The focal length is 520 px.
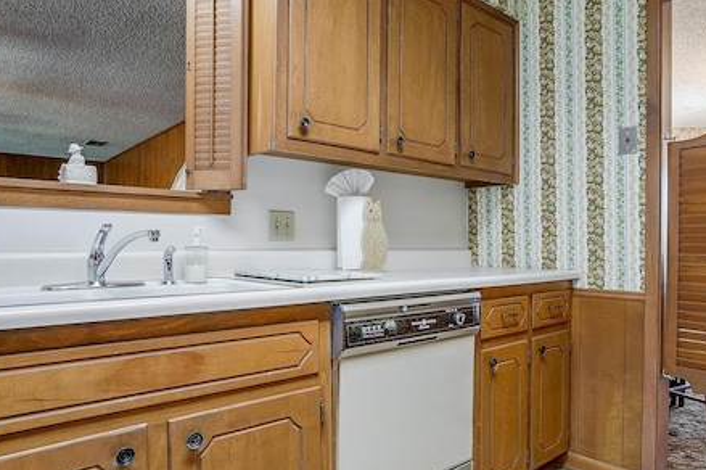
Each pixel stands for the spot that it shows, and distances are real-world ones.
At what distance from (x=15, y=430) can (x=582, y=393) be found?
6.89ft

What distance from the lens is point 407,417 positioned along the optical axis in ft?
5.14

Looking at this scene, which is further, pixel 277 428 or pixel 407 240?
pixel 407 240

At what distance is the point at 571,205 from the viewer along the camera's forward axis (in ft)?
7.60

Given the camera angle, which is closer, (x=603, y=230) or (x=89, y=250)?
(x=89, y=250)

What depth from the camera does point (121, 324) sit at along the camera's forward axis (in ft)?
3.52

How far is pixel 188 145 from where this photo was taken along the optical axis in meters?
1.75

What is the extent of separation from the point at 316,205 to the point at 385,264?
1.33 ft

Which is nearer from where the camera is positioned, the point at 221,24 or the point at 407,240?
the point at 221,24

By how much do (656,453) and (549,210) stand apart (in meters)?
1.13

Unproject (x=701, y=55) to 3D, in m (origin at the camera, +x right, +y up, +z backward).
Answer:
(2.60, 1.33, -3.74)

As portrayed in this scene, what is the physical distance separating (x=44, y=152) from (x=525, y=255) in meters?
1.98

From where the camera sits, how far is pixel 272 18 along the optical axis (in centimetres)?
169

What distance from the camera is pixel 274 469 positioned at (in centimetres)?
127

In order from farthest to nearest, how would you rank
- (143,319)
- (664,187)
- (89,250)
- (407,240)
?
(407,240) → (664,187) → (89,250) → (143,319)

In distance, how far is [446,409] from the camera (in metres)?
1.68

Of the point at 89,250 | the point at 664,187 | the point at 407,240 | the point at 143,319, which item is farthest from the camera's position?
the point at 407,240

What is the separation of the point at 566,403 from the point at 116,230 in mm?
1934

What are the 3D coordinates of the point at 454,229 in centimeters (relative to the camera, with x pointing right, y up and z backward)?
(53, 3, -265)

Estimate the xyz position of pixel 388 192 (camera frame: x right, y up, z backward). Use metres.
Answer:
(0.17, 0.19, -2.35)

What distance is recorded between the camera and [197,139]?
175 centimetres

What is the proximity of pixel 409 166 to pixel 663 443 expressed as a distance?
1.54 m

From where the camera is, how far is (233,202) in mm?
1875
